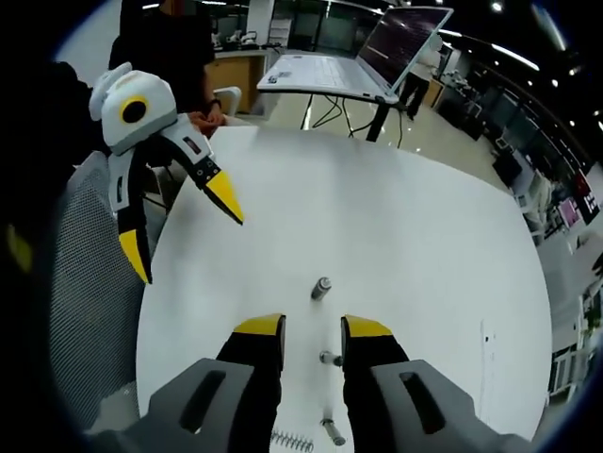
Range to the surface at (453, 127)? Answer in cm. A rough figure will do. Don't use digits.

Two hundred ninety-eight centimetres.

whats closer to the camera the surface at (432, 301) or the surface at (171, 138)

The surface at (171, 138).

If I drew a straight line from the surface at (453, 127) to the surface at (291, 263), how long would it be? Answer in cm. A rough figure will do. Don't use digits.

Four hundred sixty-seven centimetres.

What depth does the camera see the surface at (291, 263) at? Answer in cm. A rough figure will do. Don't use digits.

Twenty-six centimetres.

depth from camera for the surface at (341, 394)
Answer in cm. A rough figure will do. Don't use digits.

Eighteen centimetres.

Give me the range from the camera to the surface at (414, 161). Answer in cm. A rough figure will do. Don't use digits.

Forty-five centimetres.

How far away from the viewer does the surface at (328, 322) sit? Answer in cm. A rough figure will do. Don't use digits.

Twenty-three centimetres.

how far away is the surface at (328, 322) from the surface at (341, 394)
Answer in cm. A rough figure will do. Don't use digits.

Ten centimetres.

